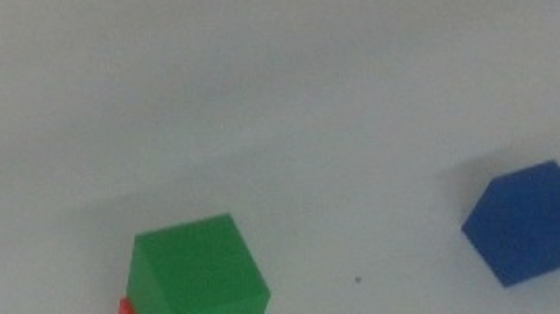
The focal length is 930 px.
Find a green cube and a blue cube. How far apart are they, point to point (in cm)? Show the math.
Green cube: pixel (197, 290), depth: about 41.4 cm
Blue cube: pixel (532, 224), depth: about 54.5 cm
Gap across the image: about 19.5 cm
Depth gap = 54.5 - 41.4 = 13.1 cm
Total distance = sqrt(gap across the image^2 + depth gap^2) = sqrt(19.5^2 + 13.1^2) = 23.5 cm
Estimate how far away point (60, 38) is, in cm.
63.8
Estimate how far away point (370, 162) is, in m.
0.615
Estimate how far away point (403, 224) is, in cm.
58.9
